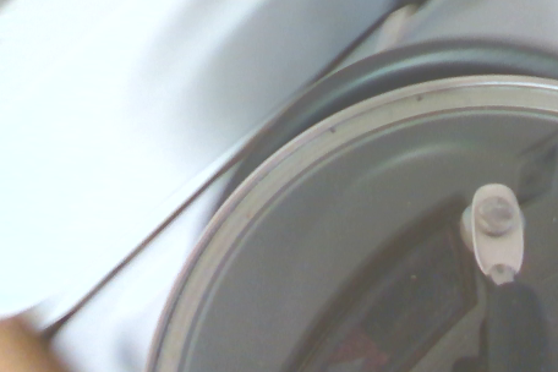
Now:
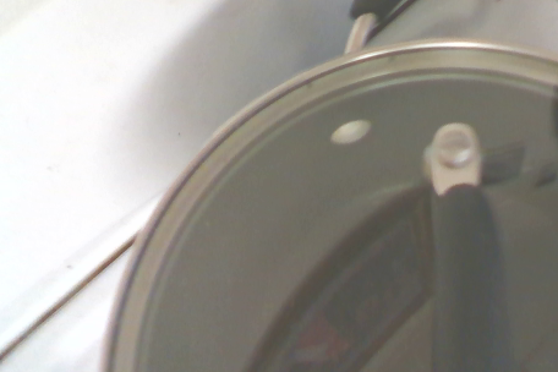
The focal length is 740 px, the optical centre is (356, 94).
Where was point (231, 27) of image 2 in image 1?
[273, 16]
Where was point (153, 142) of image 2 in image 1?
[208, 120]
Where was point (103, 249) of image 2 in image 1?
[167, 212]
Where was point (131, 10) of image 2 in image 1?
[188, 13]
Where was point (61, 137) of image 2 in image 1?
[132, 125]
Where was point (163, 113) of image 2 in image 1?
[216, 95]
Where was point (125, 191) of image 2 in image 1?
[185, 163]
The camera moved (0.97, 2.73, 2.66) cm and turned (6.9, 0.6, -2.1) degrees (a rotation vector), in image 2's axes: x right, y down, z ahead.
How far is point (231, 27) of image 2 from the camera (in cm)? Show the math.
Match in image 1: (273, 16)
Lens distortion: small
Corrected for the turn = (273, 16) rotated by (-6.9, -0.6, 2.1) degrees = (267, 102)
Disparity in y = 102 − 27 = 75 px
Pixels from centre = 102 − 94 = 8 px
Depth = (focal length × move down − pixels from centre × move ahead) / disparity = (740 × 2.73 − 8 × 2.66) / 75 = (2020.2 − 21.28) / 75 = 1998.92 / 75 = 26.7 cm
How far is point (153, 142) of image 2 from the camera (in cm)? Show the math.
Match in image 1: (208, 120)
Lens distortion: small
Corrected for the turn = (208, 120) rotated by (-6.9, -0.6, 2.1) degrees = (196, 204)
Disparity in y = 204 − 142 = 62 px
Pixels from centre = 204 − 94 = 110 px
Depth = (focal length × move down − pixels from centre × move ahead) / disparity = (740 × 2.73 − 110 × 2.66) / 62 = (2020.2 − 292.6) / 62 = 1727.6 / 62 = 27.9 cm
